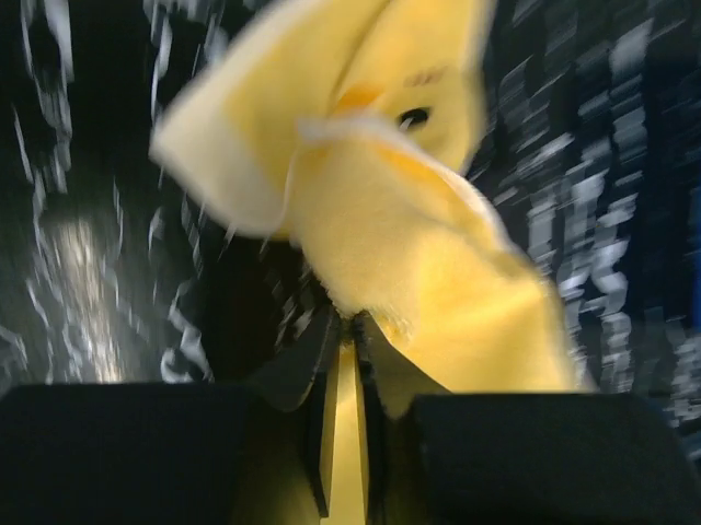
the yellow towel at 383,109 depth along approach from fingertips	14.4cm
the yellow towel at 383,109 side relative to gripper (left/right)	right
